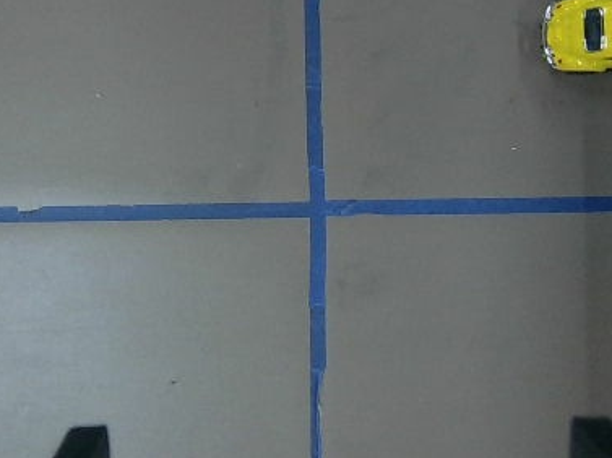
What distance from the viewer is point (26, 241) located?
1.575 feet

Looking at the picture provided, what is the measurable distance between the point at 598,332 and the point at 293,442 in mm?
210

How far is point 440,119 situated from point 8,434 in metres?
0.346

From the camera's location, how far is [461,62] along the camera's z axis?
472mm

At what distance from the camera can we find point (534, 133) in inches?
18.88

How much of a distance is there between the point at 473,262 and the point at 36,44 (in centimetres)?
31.1

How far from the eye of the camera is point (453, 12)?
0.468m

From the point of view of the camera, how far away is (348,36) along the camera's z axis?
46.8 cm

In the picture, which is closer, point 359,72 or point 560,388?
point 359,72

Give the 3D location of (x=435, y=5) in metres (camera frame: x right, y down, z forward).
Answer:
(0.082, -0.141, 0.467)

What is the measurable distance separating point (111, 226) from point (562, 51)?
301 millimetres

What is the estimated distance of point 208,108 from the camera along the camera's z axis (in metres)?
0.472

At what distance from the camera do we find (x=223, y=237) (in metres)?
0.483

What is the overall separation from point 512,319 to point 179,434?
0.748ft

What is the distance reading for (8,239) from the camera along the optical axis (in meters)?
0.480

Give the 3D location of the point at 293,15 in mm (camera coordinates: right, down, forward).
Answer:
(-8, -135, 465)

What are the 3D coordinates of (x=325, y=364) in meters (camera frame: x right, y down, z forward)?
(0.012, 0.087, 0.495)

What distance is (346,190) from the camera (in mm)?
481

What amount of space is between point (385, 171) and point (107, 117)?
0.180m
